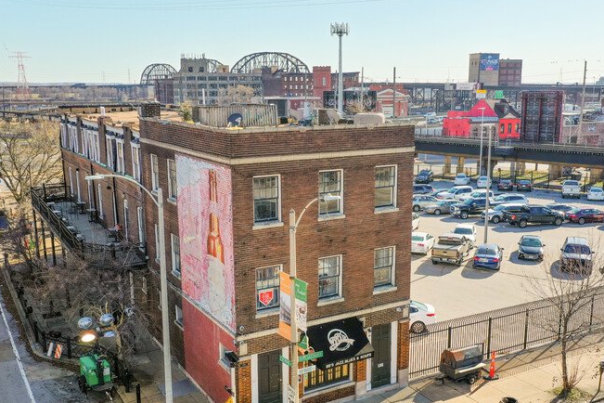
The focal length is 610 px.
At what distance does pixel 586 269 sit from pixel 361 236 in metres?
13.6

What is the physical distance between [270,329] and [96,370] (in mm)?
7480

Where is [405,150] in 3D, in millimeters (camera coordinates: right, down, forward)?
(3812, -1849, 22185)

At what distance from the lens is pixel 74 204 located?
1680 inches

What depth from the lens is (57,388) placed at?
2369 centimetres

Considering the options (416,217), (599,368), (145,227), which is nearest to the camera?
(599,368)

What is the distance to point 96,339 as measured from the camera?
25.8 m

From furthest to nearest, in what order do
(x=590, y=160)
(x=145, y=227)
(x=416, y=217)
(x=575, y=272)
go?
(x=590, y=160) > (x=416, y=217) > (x=575, y=272) > (x=145, y=227)

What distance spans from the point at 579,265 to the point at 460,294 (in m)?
9.21

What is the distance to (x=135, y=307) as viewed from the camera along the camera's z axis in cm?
2685

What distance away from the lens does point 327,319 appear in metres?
21.2

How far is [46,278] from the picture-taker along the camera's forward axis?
31.8m

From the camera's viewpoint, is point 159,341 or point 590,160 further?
point 590,160

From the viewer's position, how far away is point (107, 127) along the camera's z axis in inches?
1324

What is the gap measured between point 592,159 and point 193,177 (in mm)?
62146

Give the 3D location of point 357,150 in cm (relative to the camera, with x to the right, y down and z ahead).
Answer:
(193, -175, 2104)

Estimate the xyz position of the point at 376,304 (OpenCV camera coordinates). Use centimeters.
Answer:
(274, 379, 2217)

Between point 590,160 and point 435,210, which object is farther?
point 590,160

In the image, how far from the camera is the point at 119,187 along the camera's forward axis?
1275 inches

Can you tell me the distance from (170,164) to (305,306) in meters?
10.6

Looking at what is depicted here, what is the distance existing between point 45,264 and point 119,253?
7139 millimetres

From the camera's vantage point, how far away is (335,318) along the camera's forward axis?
2130cm

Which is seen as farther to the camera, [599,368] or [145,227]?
[145,227]
